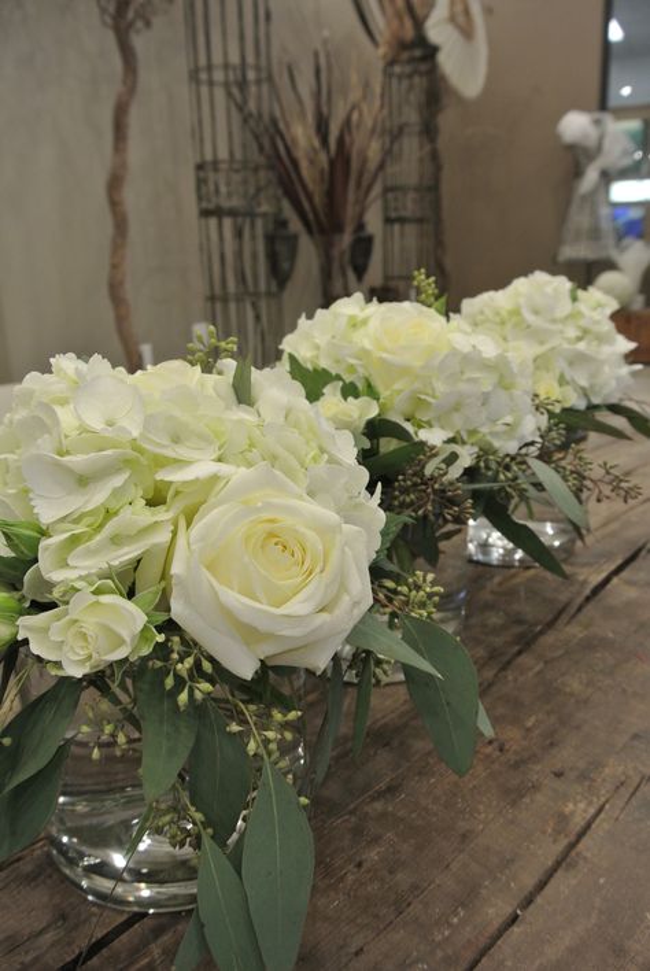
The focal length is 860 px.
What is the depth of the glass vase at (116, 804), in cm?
55.2
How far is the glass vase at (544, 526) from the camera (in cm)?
115.4
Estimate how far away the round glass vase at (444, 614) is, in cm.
91.4
